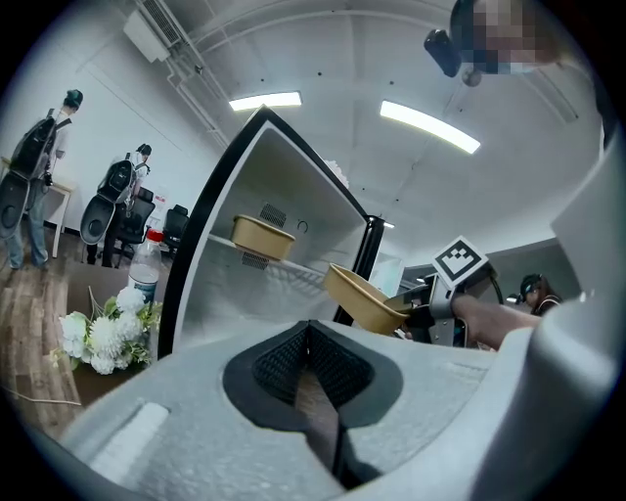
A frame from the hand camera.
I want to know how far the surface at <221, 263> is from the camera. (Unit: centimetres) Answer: ~37.2 cm
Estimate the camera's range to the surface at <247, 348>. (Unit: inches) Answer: ~2.6 in
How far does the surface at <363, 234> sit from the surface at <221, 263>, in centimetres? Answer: ~42.3 cm
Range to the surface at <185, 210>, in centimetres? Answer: ~251.8 cm
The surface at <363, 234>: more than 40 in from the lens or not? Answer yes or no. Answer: no
